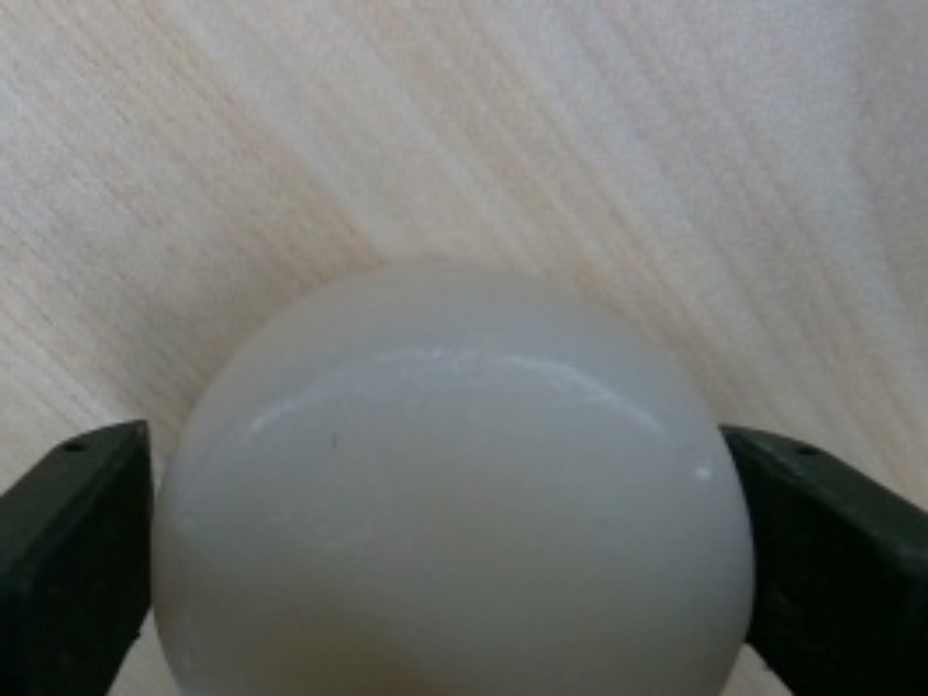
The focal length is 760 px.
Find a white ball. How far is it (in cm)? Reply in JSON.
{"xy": [453, 529], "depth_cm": 7.4}
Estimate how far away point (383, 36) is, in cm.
9.4
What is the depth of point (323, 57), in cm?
9.4
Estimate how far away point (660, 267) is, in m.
0.102
